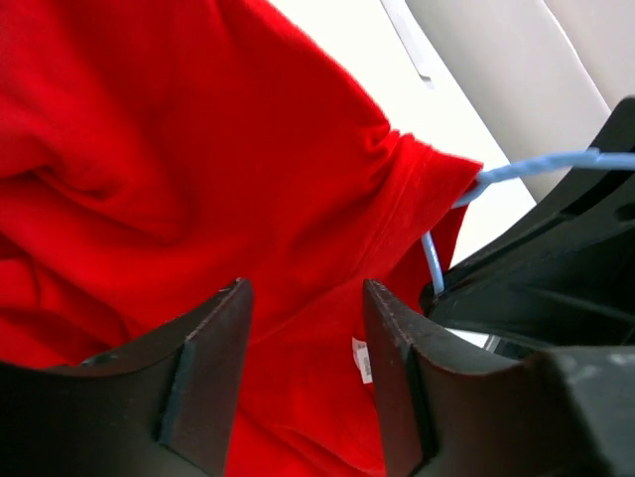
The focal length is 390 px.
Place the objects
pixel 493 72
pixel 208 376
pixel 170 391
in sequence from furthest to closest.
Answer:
pixel 493 72
pixel 208 376
pixel 170 391

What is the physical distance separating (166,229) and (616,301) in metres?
0.193

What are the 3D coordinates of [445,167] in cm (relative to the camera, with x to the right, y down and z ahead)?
(4.2, -2.6, 13.1)

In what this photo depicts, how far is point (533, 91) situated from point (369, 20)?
298 mm

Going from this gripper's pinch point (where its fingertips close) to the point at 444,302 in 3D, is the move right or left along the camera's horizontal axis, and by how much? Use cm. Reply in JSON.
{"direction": "right", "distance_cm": 5.5}

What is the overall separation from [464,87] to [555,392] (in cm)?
74.9

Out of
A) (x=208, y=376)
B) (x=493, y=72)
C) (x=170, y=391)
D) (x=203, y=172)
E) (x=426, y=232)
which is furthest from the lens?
(x=493, y=72)

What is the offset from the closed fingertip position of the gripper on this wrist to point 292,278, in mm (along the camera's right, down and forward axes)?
(-6, -2, 13)

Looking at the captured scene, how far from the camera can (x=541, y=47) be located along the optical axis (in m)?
0.595

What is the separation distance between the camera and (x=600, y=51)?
557 millimetres

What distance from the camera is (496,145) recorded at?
63.8cm

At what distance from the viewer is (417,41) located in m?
0.580

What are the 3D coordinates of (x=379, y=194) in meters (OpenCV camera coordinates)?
(0.021, -0.018, 0.137)

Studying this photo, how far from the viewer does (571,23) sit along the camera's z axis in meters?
0.563

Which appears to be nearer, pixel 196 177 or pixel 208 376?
pixel 208 376

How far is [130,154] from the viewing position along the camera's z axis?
16.4 cm

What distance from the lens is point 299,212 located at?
0.512ft

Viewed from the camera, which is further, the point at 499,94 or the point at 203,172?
the point at 499,94

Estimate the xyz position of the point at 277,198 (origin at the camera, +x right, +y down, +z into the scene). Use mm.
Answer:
(-18, -19, 160)

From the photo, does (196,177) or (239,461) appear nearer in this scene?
(196,177)

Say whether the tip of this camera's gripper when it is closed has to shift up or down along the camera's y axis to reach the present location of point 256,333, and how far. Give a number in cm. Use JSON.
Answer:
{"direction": "down", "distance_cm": 2.3}

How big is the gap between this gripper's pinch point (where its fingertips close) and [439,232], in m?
0.058

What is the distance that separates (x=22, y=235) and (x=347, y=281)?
5.70 inches

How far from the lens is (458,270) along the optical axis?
0.158 m

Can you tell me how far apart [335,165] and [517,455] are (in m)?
0.118

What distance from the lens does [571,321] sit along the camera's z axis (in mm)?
162

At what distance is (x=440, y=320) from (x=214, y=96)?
126mm
